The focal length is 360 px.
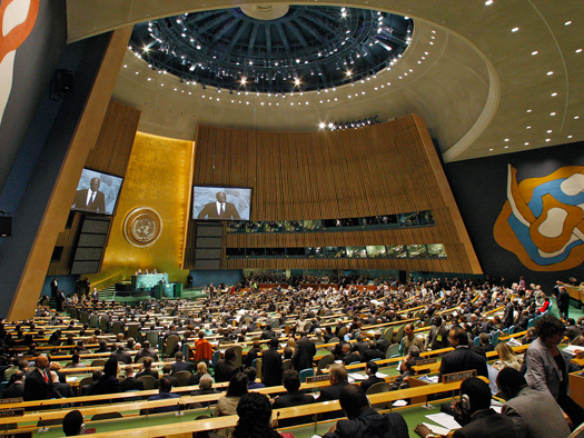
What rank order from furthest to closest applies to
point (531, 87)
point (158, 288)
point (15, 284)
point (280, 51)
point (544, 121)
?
point (280, 51), point (158, 288), point (544, 121), point (531, 87), point (15, 284)

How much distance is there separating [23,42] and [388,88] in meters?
21.1

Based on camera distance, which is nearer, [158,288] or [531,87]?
[531,87]

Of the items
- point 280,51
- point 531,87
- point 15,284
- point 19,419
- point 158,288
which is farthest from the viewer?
point 280,51

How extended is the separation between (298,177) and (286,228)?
3.94 meters

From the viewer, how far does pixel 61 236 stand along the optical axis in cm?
1808

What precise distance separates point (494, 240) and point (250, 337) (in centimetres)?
1709

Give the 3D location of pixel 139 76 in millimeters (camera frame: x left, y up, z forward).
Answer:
(8876, 8301, 20409)

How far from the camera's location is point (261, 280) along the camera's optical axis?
1065 inches

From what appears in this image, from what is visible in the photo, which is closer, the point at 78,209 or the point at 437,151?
the point at 78,209

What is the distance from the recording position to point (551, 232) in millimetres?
19354

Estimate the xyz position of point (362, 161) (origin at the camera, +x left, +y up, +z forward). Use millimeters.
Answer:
(-4679, 3901, 25500)

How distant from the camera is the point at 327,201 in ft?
88.1

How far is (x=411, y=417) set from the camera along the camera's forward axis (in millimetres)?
3594

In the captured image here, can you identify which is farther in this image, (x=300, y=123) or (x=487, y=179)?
(x=300, y=123)

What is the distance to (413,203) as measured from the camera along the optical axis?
76.6ft

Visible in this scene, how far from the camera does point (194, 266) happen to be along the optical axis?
2569 centimetres

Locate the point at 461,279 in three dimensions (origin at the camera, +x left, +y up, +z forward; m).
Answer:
(-9.30, -3.38, 21.37)

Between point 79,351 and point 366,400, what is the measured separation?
21.9 ft

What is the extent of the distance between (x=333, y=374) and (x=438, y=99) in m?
20.8

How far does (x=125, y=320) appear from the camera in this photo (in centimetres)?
1064

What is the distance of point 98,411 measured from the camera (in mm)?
3324

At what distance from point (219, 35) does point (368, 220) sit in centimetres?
1512
